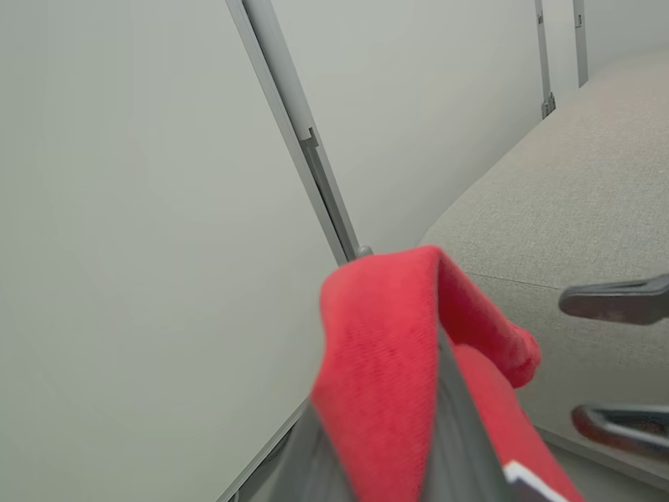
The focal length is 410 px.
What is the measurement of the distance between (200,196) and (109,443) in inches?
13.55

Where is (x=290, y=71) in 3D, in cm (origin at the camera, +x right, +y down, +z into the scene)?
(-7.2, -29.5, 69.8)

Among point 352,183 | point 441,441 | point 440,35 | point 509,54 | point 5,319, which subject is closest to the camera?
point 441,441

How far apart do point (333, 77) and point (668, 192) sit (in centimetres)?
57.0

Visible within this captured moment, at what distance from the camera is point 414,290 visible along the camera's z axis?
8.4 cm

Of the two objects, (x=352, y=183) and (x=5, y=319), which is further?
(x=352, y=183)

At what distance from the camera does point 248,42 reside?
64.4 cm

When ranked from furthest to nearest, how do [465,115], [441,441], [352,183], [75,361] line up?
[465,115], [352,183], [75,361], [441,441]

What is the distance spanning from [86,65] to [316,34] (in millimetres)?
368

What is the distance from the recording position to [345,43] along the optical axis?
2.520ft

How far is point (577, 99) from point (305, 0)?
58.7 centimetres

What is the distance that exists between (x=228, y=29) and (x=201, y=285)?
37.2 cm

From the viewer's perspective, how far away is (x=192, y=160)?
1.987ft

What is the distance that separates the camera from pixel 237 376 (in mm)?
686

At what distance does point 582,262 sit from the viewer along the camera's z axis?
40.9 centimetres

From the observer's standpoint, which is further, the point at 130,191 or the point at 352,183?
the point at 352,183

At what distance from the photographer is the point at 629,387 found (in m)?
0.369

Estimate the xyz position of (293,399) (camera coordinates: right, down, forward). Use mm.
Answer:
(-74, 270, 767)

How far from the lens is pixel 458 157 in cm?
107.9

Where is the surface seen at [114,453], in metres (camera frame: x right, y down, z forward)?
(-0.285, 0.265, 0.570)

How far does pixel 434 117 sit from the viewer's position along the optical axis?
98.3cm

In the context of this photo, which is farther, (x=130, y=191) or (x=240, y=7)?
(x=240, y=7)

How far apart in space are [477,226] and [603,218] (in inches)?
6.24
